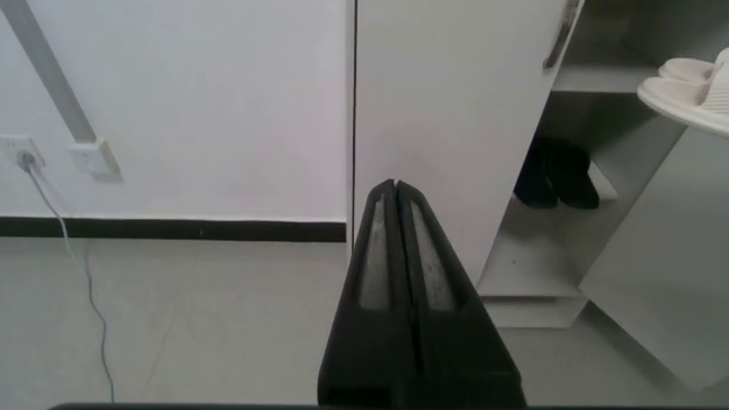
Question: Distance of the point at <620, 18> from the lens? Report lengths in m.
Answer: around 0.583 m

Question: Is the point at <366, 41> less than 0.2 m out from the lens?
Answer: no

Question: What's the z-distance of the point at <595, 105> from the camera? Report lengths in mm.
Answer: around 655 mm

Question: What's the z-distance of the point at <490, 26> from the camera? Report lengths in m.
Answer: around 0.363 m

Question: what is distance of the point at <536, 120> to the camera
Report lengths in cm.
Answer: around 43.3 cm

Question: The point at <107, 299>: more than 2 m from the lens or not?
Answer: no

